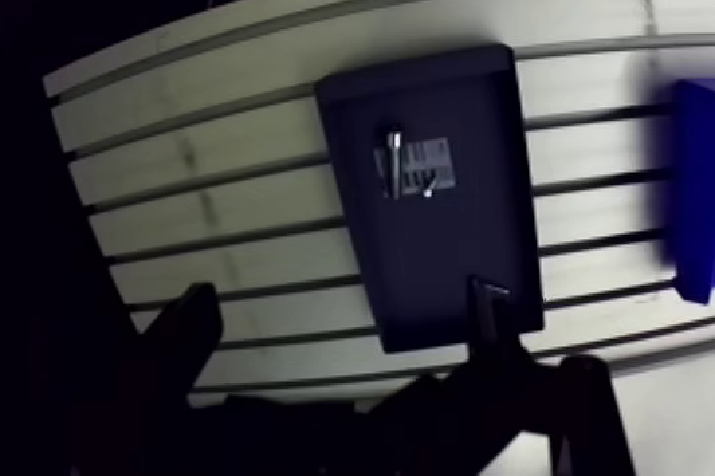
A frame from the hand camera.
Input: Can you estimate how wide the dark tray at 451,236 actually is?
A. 12.7 cm
B. 3.5 cm
C. 6.6 cm
Output: A
Input: Can you tell how far the dark tray at 451,236 is from the camera?
A. 180.5 cm
B. 17.1 cm
C. 82.3 cm
D. 37.6 cm
Output: D
